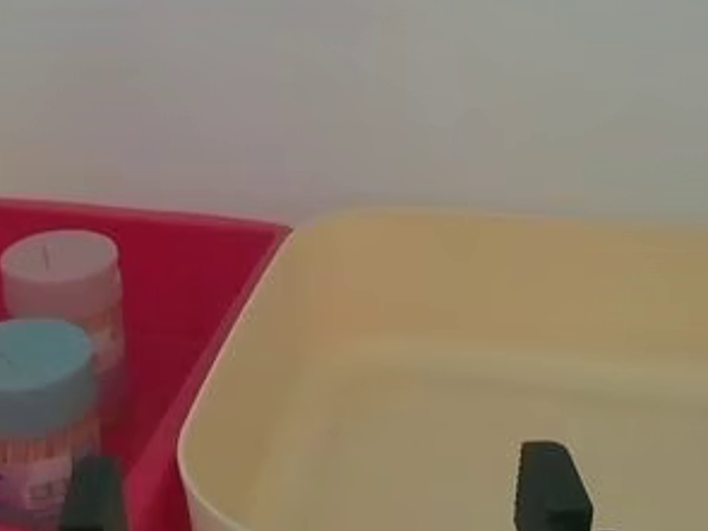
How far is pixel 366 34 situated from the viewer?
475 millimetres

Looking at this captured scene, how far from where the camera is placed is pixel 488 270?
46.1 centimetres

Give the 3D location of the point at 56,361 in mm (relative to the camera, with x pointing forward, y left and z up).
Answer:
(339, 109, -35)

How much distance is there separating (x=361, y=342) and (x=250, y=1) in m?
0.182

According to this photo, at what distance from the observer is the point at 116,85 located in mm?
523

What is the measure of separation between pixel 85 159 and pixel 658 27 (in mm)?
319

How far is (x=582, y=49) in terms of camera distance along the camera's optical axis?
45.4cm

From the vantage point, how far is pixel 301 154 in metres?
0.518

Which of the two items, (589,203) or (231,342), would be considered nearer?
(231,342)

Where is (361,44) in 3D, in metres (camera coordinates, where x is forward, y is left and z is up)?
(0.478, -0.003, 0.111)

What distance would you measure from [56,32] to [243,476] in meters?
0.285

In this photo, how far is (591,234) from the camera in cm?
44.6

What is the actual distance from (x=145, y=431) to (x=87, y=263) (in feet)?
0.268

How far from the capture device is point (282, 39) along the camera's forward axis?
487 mm

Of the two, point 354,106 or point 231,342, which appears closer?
point 231,342

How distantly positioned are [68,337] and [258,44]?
20.7cm

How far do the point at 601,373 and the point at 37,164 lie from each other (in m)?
0.342

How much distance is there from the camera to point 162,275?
477mm

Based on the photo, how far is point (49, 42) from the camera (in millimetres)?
519

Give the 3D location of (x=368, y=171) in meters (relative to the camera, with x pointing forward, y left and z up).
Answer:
(0.515, -0.007, 0.051)
